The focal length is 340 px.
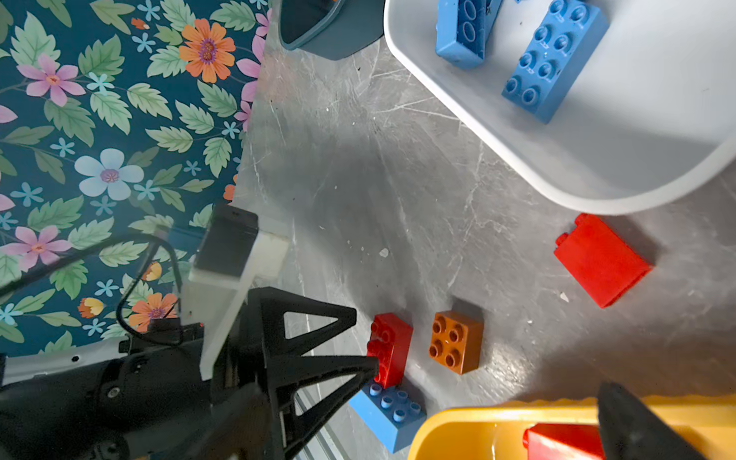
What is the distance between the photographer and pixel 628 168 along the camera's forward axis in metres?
0.162

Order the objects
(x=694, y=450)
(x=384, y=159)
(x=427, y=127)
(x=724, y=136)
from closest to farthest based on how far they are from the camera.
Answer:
(x=694, y=450), (x=724, y=136), (x=427, y=127), (x=384, y=159)

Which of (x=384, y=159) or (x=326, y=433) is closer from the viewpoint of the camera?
(x=384, y=159)

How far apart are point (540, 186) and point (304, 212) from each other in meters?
0.370

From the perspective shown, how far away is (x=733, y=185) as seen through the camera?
0.417 ft

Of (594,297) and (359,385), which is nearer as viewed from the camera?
(594,297)

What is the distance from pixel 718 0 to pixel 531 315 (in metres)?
0.188

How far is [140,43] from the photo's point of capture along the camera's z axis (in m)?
0.654

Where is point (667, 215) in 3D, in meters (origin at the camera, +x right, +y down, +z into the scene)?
(0.154, -0.006, 0.148)

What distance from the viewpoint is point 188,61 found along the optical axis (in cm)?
69.2

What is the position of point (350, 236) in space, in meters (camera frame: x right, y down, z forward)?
(-0.016, 0.006, 0.381)

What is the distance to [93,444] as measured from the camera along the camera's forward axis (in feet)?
0.729

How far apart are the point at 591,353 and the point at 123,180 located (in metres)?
0.799

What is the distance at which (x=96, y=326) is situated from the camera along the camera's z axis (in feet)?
2.540

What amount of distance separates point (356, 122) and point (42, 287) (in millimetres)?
666

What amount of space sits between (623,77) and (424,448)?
9.01 inches

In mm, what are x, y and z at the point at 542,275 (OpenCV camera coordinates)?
(112, 28, 202)

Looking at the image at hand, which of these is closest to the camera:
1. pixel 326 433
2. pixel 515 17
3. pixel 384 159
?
pixel 515 17

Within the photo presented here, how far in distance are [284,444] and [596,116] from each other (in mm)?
265

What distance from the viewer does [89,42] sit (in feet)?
2.051

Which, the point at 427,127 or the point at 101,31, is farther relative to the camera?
the point at 101,31

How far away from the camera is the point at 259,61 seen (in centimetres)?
74.5

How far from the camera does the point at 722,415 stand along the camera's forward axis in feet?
0.293
